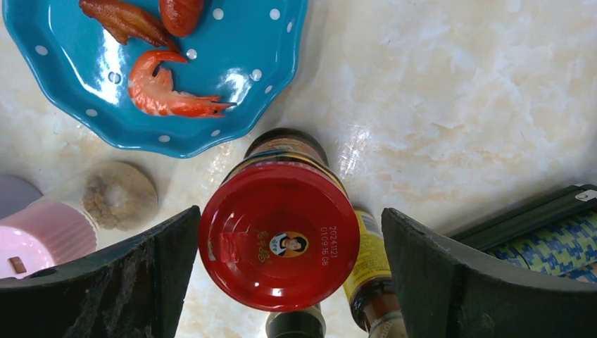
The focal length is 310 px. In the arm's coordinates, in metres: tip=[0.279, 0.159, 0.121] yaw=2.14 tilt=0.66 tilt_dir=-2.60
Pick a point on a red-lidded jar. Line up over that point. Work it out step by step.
Red-lidded jar: pixel (279, 227)
Where the gripper would land: (290, 212)
Offset right in the image ~ -0.004 m
Offset up in the image ~ 0.005 m, ignoring height (the point only appears below the landing spot because of the viewpoint)
Image right, in the arm's axes = (cos(yaw), sin(yaw)) = (cos(2.14), sin(2.14)) = (-0.539, 0.842)
Image up, in the arm's axes = (-sin(yaw), cos(yaw)) = (-0.842, -0.539)
Move = offset right * image right + offset up * image up = -0.004 * (-0.539, 0.842) + 0.005 * (-0.842, -0.539) = (-0.002, -0.006) m
New position = tip + move = (0.279, 0.159) + (-0.002, -0.006) = (0.277, 0.153) m
Length of the move = sqrt((-0.002)**2 + (-0.006)**2) = 0.006 m
Lined up already (within 0.02 m)? 0.006 < 0.02, so yes
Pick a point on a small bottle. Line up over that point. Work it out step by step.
Small bottle: pixel (299, 324)
Where the gripper would land: (290, 212)
Offset right in the image ~ 0.006 m
Offset up in the image ~ -0.078 m
Image right, in the arm's axes = (cos(yaw), sin(yaw)) = (cos(2.14), sin(2.14)) = (-0.539, 0.842)
Image up, in the arm's axes = (-sin(yaw), cos(yaw)) = (-0.842, -0.539)
Move = offset right * image right + offset up * image up = 0.006 * (-0.539, 0.842) + (-0.078) * (-0.842, -0.539) = (0.062, 0.047) m
New position = tip + move = (0.279, 0.159) + (0.062, 0.047) = (0.341, 0.206) m
Length of the move = sqrt(0.062**2 + 0.047**2) = 0.078 m
Lined up already (within 0.02 m)? 0.078 >= 0.02, so no
